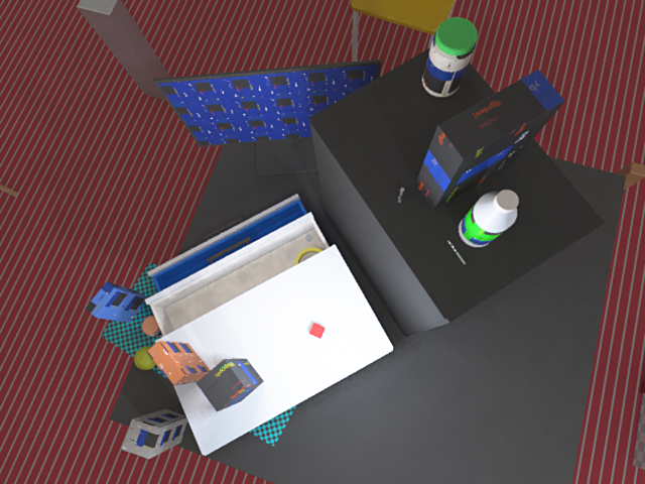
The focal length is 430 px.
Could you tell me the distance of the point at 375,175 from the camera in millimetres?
780

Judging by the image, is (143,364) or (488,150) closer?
(488,150)

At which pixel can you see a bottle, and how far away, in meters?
(489, 218), 0.627 meters

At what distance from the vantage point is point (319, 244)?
1.219 meters

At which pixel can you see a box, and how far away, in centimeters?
(178, 362), 90.8 centimeters

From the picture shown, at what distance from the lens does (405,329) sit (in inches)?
45.26

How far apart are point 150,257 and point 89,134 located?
0.822m

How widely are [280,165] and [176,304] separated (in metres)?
0.536

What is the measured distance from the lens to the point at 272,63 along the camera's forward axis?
2447 millimetres

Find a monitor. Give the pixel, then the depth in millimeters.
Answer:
(265, 108), 1168 millimeters

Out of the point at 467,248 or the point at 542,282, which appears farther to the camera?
the point at 542,282

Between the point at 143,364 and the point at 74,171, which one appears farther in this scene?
the point at 74,171

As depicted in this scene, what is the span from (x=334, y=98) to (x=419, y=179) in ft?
1.646

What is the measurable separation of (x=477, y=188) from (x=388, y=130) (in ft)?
0.627

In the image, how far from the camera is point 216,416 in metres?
1.026

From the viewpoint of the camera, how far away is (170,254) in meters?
2.194

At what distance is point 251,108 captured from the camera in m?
1.164

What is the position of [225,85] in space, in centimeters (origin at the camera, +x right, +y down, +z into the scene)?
(-23.9, -38.5, 106.1)

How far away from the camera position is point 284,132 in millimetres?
1299

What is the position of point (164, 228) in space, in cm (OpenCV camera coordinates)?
(-81.5, -7.0, 223.2)
